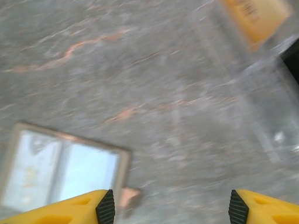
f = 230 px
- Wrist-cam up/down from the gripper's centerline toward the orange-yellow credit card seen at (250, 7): up
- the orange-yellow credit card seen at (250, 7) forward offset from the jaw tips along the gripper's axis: 6 inches
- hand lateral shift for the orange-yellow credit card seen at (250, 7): 3 inches right
